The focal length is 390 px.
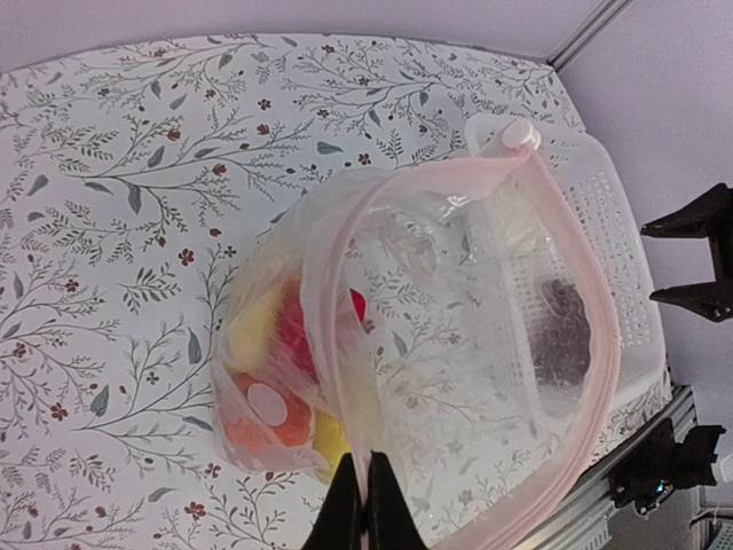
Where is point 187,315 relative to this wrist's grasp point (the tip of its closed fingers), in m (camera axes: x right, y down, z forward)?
(-0.169, -0.008, 0.255)

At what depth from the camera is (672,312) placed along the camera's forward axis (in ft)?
1.89

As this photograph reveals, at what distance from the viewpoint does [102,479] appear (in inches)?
10.88

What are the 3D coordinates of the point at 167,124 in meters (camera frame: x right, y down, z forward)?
(-0.227, -0.169, 0.394)

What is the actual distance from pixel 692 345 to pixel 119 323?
893 millimetres

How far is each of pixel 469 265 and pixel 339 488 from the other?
1.327 feet

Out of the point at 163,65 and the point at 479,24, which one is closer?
the point at 163,65

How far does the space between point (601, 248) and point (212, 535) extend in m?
0.60

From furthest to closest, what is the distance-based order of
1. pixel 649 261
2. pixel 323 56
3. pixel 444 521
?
pixel 649 261 > pixel 323 56 > pixel 444 521

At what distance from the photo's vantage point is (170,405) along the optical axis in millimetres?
320

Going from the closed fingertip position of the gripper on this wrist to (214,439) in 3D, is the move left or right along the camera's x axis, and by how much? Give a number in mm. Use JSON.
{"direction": "left", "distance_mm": 139}

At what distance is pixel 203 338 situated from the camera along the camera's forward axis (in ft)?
1.14

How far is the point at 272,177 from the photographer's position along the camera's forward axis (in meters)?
0.42

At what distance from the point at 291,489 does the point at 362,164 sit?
36.6 cm

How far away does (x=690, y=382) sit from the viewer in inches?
22.18

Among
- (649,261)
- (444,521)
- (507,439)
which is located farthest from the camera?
(649,261)

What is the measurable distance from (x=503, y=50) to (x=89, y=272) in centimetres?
76.7

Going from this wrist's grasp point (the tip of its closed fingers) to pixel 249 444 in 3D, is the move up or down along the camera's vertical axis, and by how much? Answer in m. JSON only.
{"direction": "down", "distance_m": 0.105}

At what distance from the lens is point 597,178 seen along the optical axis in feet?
1.60

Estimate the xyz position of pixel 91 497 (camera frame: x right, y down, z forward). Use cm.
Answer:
(-26.0, 21.7, 26.6)

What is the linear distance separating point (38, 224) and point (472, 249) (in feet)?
1.64

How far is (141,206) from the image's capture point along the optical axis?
36.1cm

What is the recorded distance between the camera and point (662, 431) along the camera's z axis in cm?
48.9

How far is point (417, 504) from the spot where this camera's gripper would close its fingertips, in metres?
0.33

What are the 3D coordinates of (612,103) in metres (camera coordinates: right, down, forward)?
(0.500, -0.334, 0.626)

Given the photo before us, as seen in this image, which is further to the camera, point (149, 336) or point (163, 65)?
point (163, 65)

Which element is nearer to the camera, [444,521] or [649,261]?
[444,521]
